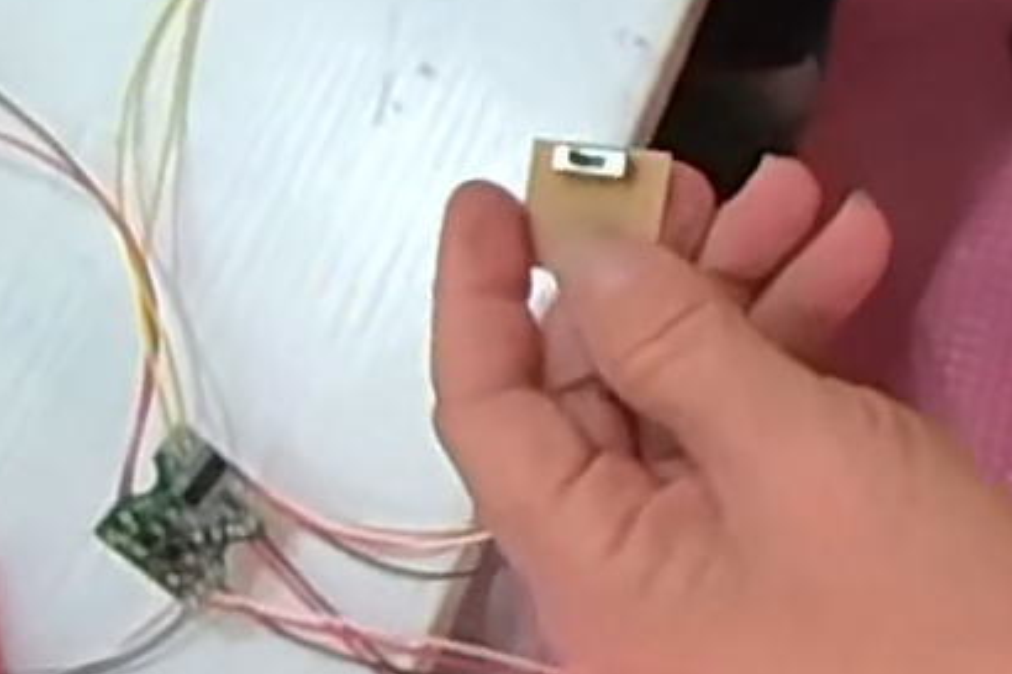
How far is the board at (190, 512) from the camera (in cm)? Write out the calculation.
Edges: (227, 460), (140, 574)
Physical span ≈ 2.6 cm
Apparent span = √((227 − 140)² + (574 − 460)²) = 143 px
Focal length ≈ 1590 px
Distance from the camera = focal length × physical span ÷ apparent span = 1590 × 2.6 ÷ 143 = 28.9 cm
